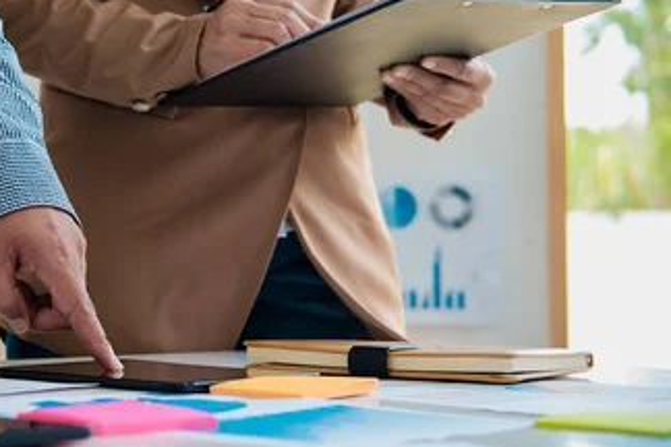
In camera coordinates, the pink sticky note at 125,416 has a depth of 109cm.
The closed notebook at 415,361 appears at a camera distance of 142cm.
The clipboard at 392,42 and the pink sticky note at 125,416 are 61cm apart.
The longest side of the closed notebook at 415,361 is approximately 22cm.
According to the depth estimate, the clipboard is 162cm from the camera.
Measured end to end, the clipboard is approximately 34cm.
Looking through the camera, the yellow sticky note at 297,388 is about 126cm away.
